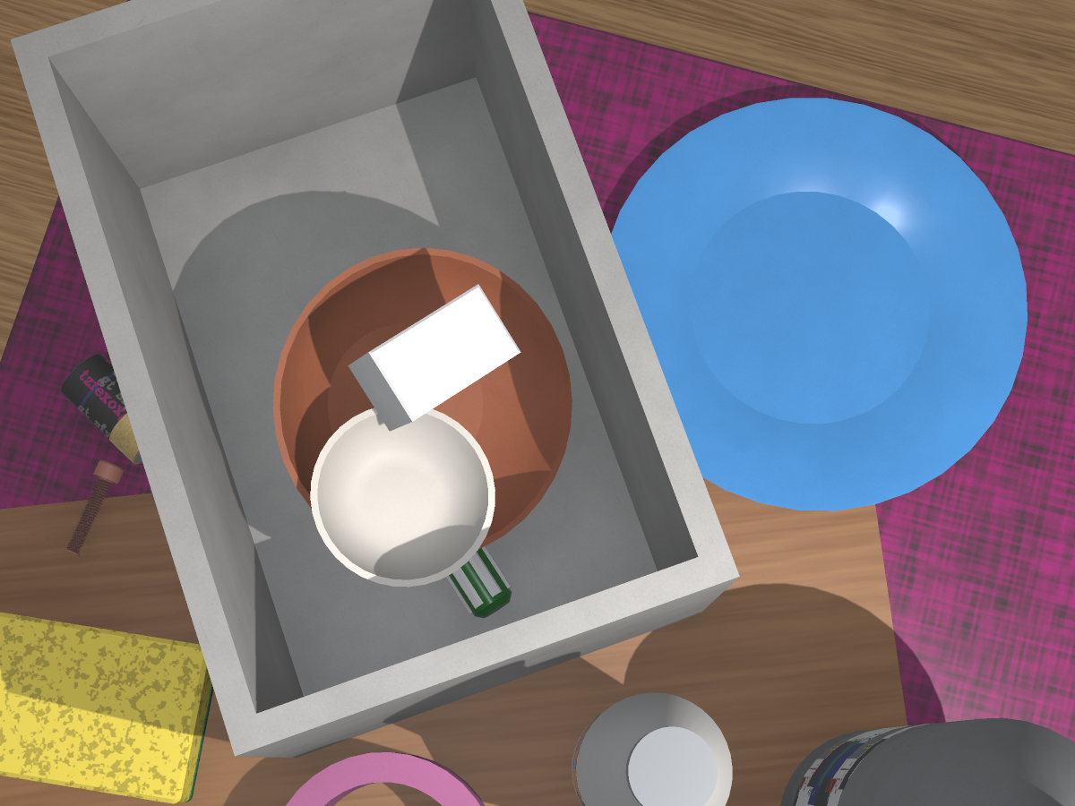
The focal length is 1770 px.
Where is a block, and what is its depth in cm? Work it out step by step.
Location: (434, 358)
Endpoints: (370, 399), (499, 318)
Apparent span = √((499 - 370)² + (399 - 318)²) = 152 px
Actual span ≈ 6.6 cm
Distance = focal length × actual span / apparent span = 1770 × 6.6 / 152 = 76.9 cm
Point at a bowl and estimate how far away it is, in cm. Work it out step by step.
Location: (402, 498)
Endpoints: (311, 496), (494, 499)
Apparent span = √((494 - 311)² + (499 - 496)²) = 183 px
Actual span ≈ 7.9 cm
Distance = focal length × actual span / apparent span = 1770 × 7.9 / 183 = 76.4 cm
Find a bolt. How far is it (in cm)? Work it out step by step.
Location: (83, 527)
Endpoints: (71, 553), (112, 464)
Apparent span = √((112 - 71)² + (553 - 464)²) = 98 px
Actual span ≈ 4.6 cm
Distance = focal length × actual span / apparent span = 1770 × 4.6 / 98 = 83.1 cm
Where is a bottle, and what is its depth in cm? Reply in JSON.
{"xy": [653, 757], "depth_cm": 59.6}
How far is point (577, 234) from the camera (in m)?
0.698
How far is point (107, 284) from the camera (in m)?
0.692
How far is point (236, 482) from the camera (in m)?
0.845
